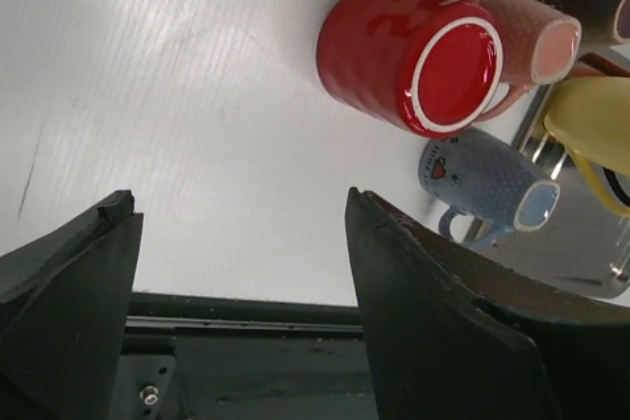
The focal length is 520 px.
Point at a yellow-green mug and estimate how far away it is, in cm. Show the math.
Location: (606, 119)
Edge pixels: (605, 77), (605, 204)
Size in pixels = 204 - 77 = 127 px
Actual size: about 11.3 cm
Depth = focal length * actual size / size in pixels = 520 * 11.3 / 127 = 46.3 cm
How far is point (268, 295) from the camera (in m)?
0.41
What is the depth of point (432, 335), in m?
0.08
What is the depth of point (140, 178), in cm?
33.1
